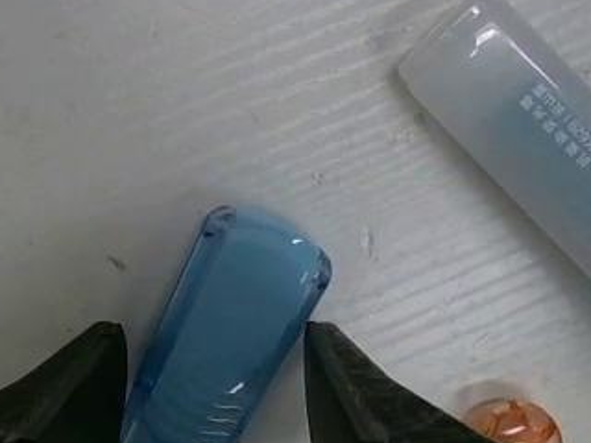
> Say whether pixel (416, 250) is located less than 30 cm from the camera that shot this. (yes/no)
Yes
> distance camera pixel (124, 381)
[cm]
14.6 cm
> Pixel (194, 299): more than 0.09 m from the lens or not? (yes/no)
Yes
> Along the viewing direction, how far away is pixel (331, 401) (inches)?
4.4 in
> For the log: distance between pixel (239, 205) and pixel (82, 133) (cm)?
3.4 cm
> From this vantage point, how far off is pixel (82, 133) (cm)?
13.9 cm
